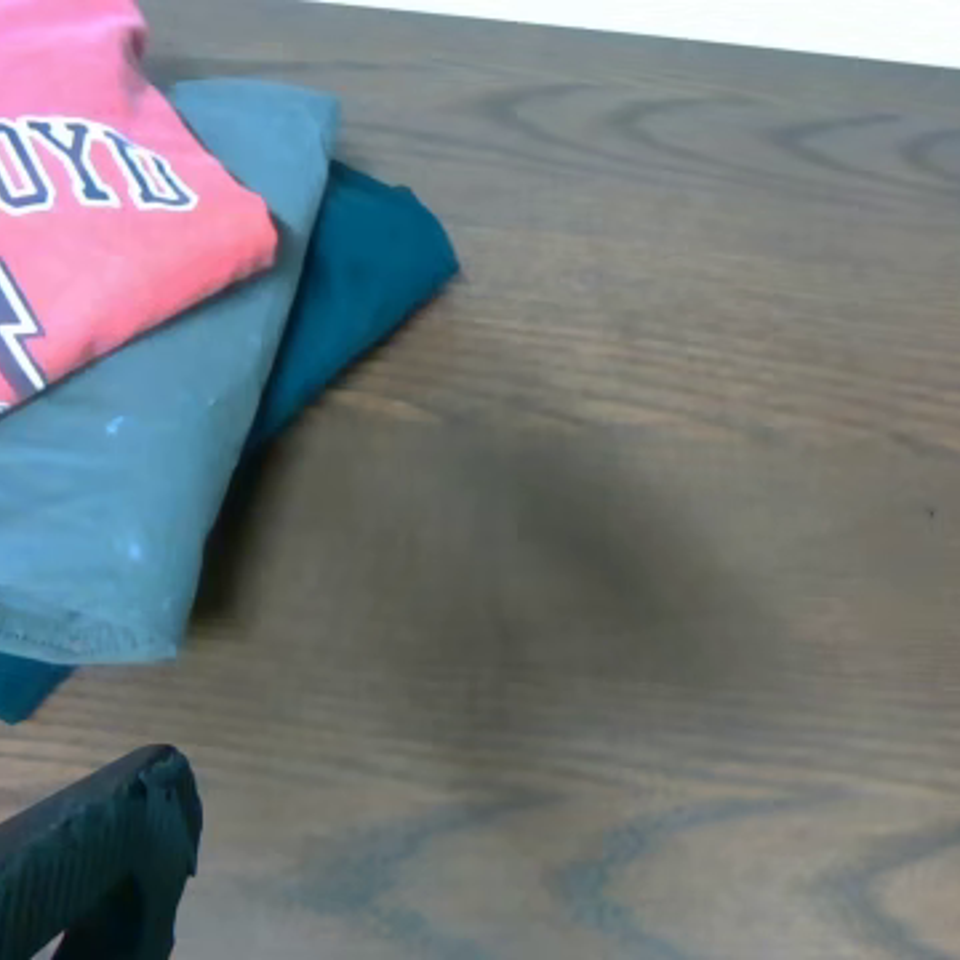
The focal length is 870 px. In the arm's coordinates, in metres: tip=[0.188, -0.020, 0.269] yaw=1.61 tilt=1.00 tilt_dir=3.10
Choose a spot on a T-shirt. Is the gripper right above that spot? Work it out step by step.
T-shirt: at (1, 217)
Where the gripper would land: (514, 934)
Gap right in the image ≈ -0.197 m
Gap up in the image ≈ 0.212 m
Image right, in the arm's axes = (cos(yaw), sin(yaw)) = (cos(1.61), sin(1.61)) = (-0.039, 0.999)
Image up, in the arm's axes = (-sin(yaw), cos(yaw)) = (-0.999, -0.039)
Move = gap right × image right + gap up × image up = -0.197 × (-0.039, 0.999) + 0.212 × (-0.999, -0.039) = (-0.204, -0.205) m
Goal = tip + move = (0.188, -0.020) + (-0.204, -0.205) = (-0.016, -0.225) m
Length of the move = √((-0.204)² + (-0.205)²) = 0.289 m
Lined up (within 0.02 m)? 0.289 ≥ 0.02, so no
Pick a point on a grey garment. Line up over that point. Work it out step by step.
Grey garment: at (54, 516)
Where the gripper would land: (514, 934)
Gap right in the image ≈ -0.169 m
Gap up in the image ≈ 0.121 m
Image right, in the arm's axes = (cos(yaw), sin(yaw)) = (cos(1.61), sin(1.61)) = (-0.039, 0.999)
Image up, in the arm's axes = (-sin(yaw), cos(yaw)) = (-0.999, -0.039)
Move = gap right × image right + gap up × image up = -0.169 × (-0.039, 0.999) + 0.121 × (-0.999, -0.039) = (-0.114, -0.174) m
Goal = tip + move = (0.188, -0.020) + (-0.114, -0.174) = (0.074, -0.194) m
Length of the move = √((-0.114)² + (-0.174)²) = 0.208 m
Lined up to begin with (within 0.02 m)? 0.208 ≥ 0.02, so no
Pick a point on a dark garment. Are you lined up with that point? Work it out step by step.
Dark garment: at (380, 254)
Where the gripper would land: (514, 934)
Gap right in the image ≈ -0.086 m
Gap up in the image ≈ 0.296 m
Image right, in the arm's axes = (cos(yaw), sin(yaw)) = (cos(1.61), sin(1.61)) = (-0.039, 0.999)
Image up, in the arm's axes = (-sin(yaw), cos(yaw)) = (-0.999, -0.039)
Move = gap right × image right + gap up × image up = -0.086 × (-0.039, 0.999) + 0.296 × (-0.999, -0.039) = (-0.292, -0.097) m
Goal = tip + move = (0.188, -0.020) + (-0.292, -0.097) = (-0.104, -0.117) m
Length of the move = √((-0.292)² + (-0.097)²) = 0.308 m
Lined up (within 0.02 m)? 0.308 ≥ 0.02, so no
